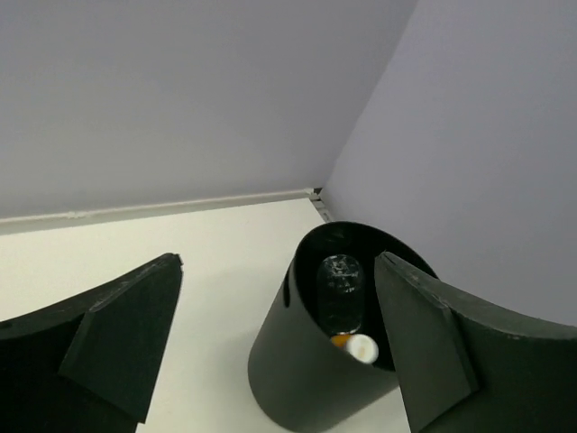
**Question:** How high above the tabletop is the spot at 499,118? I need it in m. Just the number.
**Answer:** 0.39

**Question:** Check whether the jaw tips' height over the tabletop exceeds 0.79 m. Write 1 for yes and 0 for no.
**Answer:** 0

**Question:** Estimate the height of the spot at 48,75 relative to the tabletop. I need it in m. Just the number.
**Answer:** 0.26

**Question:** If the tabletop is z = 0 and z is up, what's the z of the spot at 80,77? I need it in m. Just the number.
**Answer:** 0.26

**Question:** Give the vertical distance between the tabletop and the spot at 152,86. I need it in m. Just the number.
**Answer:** 0.25

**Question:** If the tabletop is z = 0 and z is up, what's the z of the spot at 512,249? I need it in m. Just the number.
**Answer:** 0.26

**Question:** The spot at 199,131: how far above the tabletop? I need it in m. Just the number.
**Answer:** 0.17

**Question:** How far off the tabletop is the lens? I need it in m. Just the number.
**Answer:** 0.53

